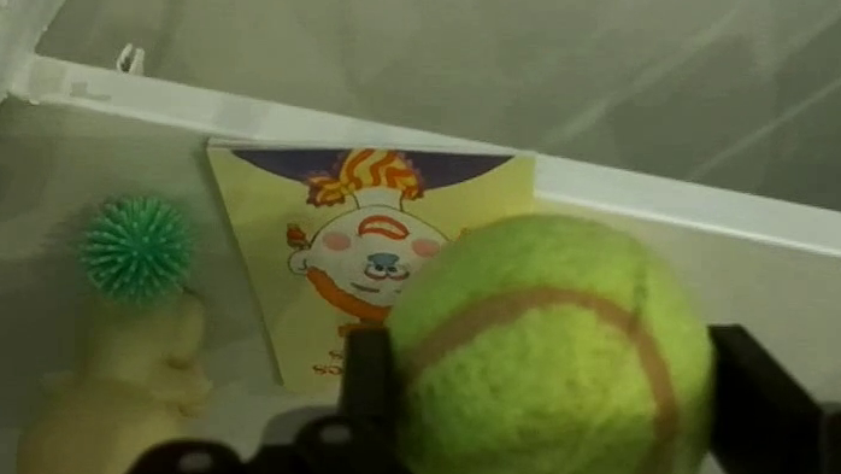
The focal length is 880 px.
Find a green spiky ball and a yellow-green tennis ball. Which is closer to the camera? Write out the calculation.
Green spiky ball: at (139, 246), depth: about 29.2 cm
Yellow-green tennis ball: at (546, 331), depth: about 15.0 cm
Depths: 15.0 < 29.2
Closer: yellow-green tennis ball
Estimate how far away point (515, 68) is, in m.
0.57
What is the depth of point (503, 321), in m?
0.15
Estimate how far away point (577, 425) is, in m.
0.15
